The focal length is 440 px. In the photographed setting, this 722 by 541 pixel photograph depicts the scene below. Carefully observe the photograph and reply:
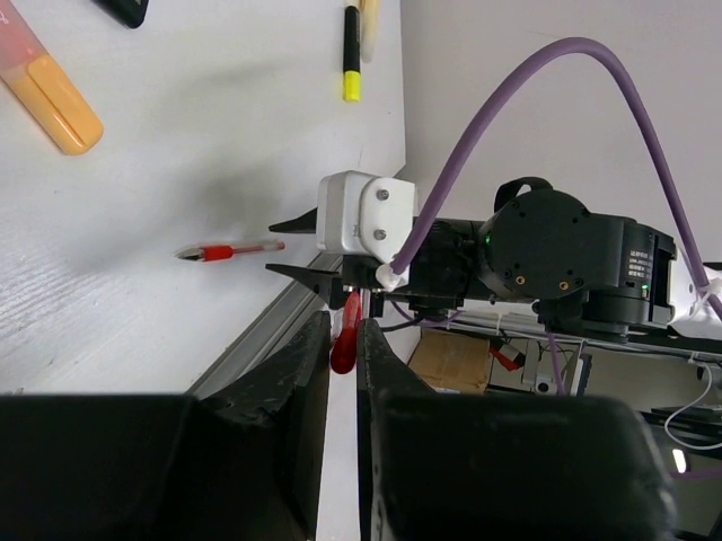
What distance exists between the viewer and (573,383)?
0.835m

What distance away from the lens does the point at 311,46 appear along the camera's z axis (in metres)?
0.450

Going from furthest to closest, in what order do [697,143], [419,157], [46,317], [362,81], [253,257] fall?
[419,157]
[697,143]
[362,81]
[253,257]
[46,317]

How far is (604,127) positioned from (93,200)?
756 millimetres

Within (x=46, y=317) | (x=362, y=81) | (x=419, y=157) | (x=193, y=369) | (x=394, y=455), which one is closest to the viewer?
(x=394, y=455)

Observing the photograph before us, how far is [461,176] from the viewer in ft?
2.790

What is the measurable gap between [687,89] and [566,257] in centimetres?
64.1

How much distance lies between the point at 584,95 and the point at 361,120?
38.7 centimetres

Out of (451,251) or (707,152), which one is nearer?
(451,251)

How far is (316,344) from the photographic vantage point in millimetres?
113

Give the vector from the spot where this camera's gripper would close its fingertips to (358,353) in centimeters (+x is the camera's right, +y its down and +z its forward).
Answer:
(0.5, 0.4, -3.5)

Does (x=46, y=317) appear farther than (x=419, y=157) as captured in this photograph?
No

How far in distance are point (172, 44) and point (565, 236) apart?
0.873 feet

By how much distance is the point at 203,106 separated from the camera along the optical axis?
1.033 feet

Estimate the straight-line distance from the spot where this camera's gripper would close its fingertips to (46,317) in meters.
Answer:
0.172

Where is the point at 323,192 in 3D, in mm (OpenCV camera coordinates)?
(-19, -42, 228)

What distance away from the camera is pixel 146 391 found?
0.292 meters

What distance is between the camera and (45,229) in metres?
0.219

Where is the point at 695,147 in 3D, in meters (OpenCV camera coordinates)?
(0.525, -0.200, 0.688)

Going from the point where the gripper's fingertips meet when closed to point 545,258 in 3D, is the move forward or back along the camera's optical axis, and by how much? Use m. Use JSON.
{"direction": "forward", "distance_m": 0.075}

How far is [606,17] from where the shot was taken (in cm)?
65.4

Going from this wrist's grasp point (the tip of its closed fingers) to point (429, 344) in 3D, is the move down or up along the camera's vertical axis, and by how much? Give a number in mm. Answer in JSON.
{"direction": "down", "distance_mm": 149}

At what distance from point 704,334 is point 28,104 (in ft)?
1.651

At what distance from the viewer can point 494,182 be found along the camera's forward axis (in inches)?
32.77

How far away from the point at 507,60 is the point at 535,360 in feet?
2.102

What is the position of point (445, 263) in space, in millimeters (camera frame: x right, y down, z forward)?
(56, -8, 295)

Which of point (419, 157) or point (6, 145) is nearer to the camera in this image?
point (6, 145)
